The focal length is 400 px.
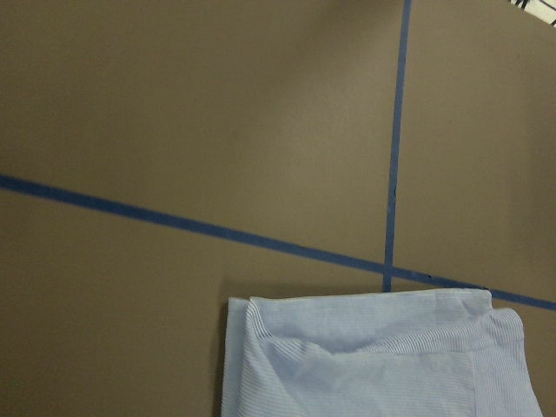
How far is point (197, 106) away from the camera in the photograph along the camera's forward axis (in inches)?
14.38

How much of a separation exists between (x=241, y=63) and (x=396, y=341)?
0.304 m

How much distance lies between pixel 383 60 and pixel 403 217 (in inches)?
7.07

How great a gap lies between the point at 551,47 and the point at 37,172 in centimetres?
66.3

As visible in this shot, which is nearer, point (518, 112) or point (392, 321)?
point (392, 321)

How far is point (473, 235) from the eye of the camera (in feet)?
1.486

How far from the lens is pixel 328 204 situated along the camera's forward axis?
39.4 cm

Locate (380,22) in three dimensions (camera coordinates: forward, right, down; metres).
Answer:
(0.463, 0.117, -0.217)

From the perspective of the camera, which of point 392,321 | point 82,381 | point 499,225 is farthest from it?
point 499,225

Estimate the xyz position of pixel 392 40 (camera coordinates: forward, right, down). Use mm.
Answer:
(465, 131, -196)

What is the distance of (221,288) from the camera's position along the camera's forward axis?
341 millimetres

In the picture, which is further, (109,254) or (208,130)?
(208,130)

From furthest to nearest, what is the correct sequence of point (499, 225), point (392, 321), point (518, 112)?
point (518, 112)
point (499, 225)
point (392, 321)

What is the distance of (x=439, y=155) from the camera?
0.457 meters

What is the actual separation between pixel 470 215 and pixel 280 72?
26.4 cm

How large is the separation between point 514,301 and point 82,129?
47.7cm

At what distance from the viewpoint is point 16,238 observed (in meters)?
0.295

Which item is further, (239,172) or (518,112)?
(518,112)

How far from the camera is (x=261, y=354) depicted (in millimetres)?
337

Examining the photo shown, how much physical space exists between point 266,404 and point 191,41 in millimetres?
326

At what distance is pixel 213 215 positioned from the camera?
35.0cm

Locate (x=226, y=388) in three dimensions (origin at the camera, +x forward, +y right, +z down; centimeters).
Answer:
(32.4, -4.2, 14.3)

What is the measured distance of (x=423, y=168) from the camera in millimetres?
445
